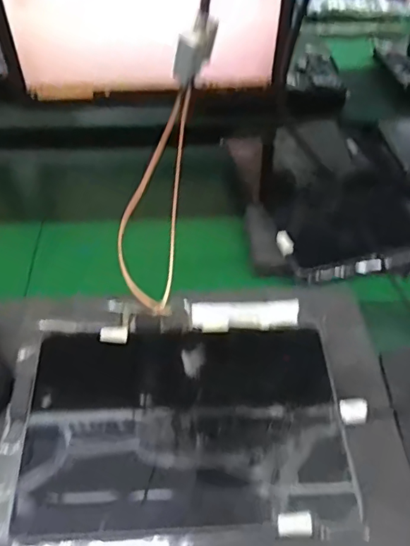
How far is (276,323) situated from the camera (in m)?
0.491

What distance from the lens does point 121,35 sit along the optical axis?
62.1 cm

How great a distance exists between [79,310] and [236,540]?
239mm

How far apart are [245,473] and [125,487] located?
9.0cm

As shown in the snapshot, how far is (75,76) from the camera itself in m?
0.655

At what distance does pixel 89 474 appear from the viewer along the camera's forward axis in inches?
15.47

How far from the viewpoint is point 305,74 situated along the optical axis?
80.1 centimetres

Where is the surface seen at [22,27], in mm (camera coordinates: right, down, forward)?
(-222, -298, 594)

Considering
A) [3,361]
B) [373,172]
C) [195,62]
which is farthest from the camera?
[373,172]

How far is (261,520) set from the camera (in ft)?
1.280

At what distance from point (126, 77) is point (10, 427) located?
1.497 ft

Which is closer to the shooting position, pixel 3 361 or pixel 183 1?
pixel 3 361

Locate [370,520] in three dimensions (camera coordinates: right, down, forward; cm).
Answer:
(12.0, 17.9, 38.9)

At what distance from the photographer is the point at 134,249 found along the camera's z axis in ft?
1.792

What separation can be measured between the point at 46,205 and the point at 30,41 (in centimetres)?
25.8

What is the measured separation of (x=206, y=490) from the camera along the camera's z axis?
39.4 centimetres

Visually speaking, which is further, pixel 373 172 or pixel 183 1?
pixel 373 172

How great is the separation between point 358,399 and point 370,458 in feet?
0.155

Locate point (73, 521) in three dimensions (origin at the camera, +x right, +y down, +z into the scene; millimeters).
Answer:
(-95, 177, 382)

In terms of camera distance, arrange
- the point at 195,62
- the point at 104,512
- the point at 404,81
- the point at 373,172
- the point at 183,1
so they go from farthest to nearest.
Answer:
the point at 404,81 > the point at 373,172 > the point at 183,1 > the point at 104,512 > the point at 195,62

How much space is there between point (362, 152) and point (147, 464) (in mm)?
480

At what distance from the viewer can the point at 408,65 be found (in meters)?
0.821

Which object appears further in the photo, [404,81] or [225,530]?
[404,81]
